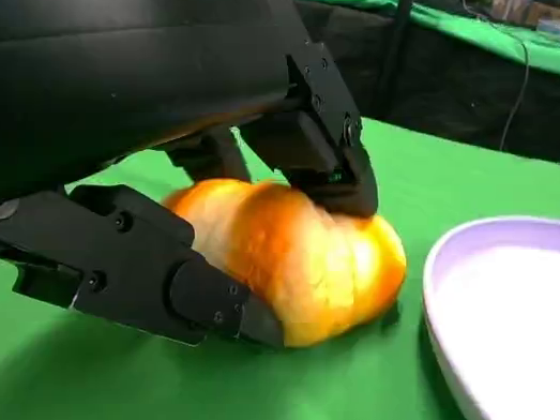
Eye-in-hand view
- From where the camera is, is the point at (341, 1) the more distant one compared to the point at (150, 27)?
= Yes
- From where the camera is, is the point at (272, 314) the more distant one compared to the point at (484, 132)?
= No
- From where the camera is, is the point at (360, 17) the more distant one compared to the point at (356, 189)?
= Yes
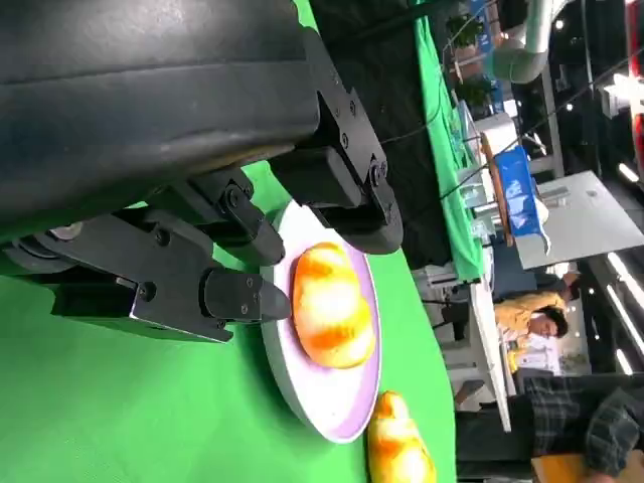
- From where the camera is, is the point at (465, 142) the more distant one compared to the point at (388, 35)?
= Yes
- From where the camera is, is the point at (404, 443) the more distant one compared to the point at (491, 347)?
= No
- From where the camera is, is the point at (460, 192) the more distant one compared to the point at (122, 349)?
= Yes
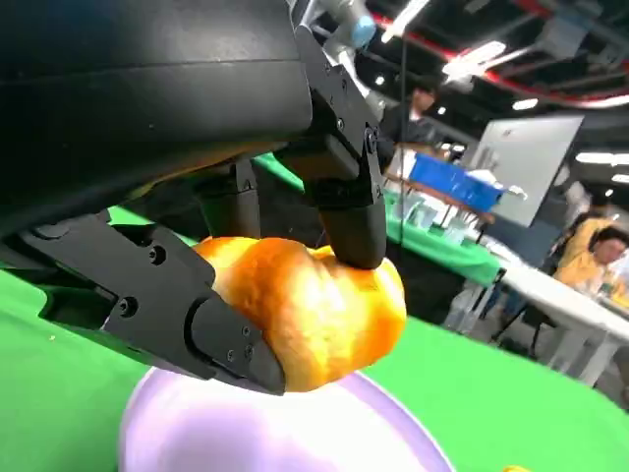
- From where the camera is, is the point at (507, 49) the more distant one compared to the point at (436, 386)?
= Yes
- From where the camera is, is the point at (472, 90) the more distant one compared to the point at (177, 411)?
= Yes
- From where the camera is, is the point at (182, 204) the more distant one compared to the point at (420, 445)?
= Yes
